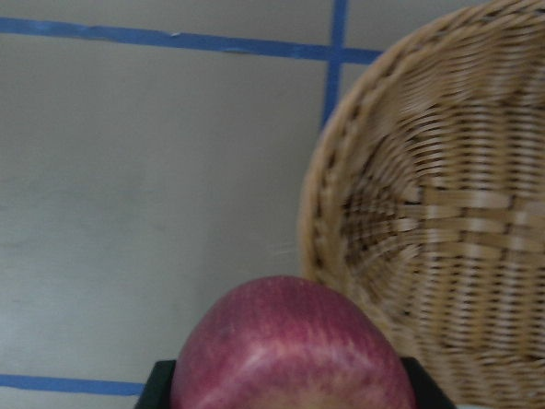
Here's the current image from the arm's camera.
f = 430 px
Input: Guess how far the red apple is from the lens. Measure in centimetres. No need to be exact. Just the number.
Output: 12
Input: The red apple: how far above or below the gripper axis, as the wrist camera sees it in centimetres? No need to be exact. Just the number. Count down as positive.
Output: -2
